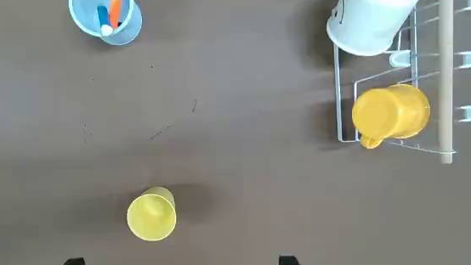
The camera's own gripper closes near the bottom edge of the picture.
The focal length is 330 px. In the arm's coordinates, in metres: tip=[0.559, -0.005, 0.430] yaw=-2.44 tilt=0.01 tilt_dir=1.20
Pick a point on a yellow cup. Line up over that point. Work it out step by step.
Yellow cup: pixel (152, 216)
Where the gripper would land: (202, 145)
Error right in the picture ≈ -0.086 m
Error up in the picture ≈ -0.121 m
Picture right, in the arm's axes = (cos(yaw), sin(yaw)) = (cos(-2.44), sin(-2.44)) = (-0.764, -0.645)
Picture up, in the arm's axes = (-sin(yaw), cos(yaw)) = (0.645, -0.764)
Move = error right × picture right + error up × picture up = -0.086 × (-0.764, -0.645) + (-0.121) × (0.645, -0.764) = (-0.012, 0.148) m
New position = tip + move = (0.559, -0.005) + (-0.012, 0.148) = (0.547, 0.143) m
Length of the move = √((-0.012)² + 0.148²) = 0.148 m
Lined up to begin with (within 0.02 m)? 0.148 ≥ 0.02, so no
